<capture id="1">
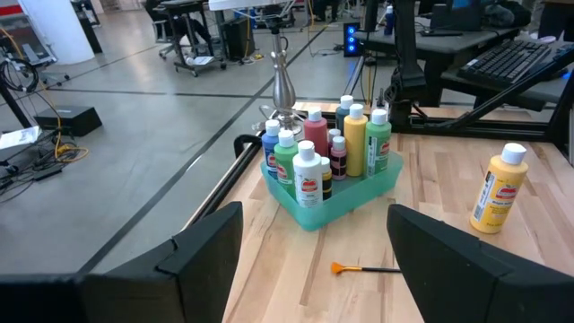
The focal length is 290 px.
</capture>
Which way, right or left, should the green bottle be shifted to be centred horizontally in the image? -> left
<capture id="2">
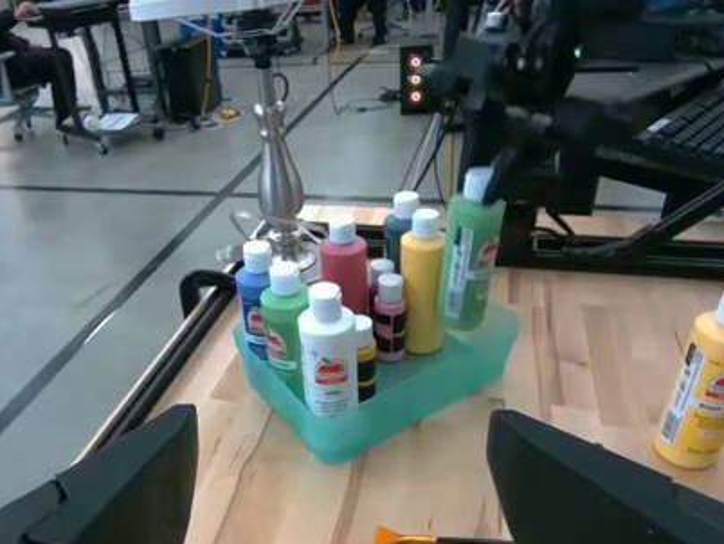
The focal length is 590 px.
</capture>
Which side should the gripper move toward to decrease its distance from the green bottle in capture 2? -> right
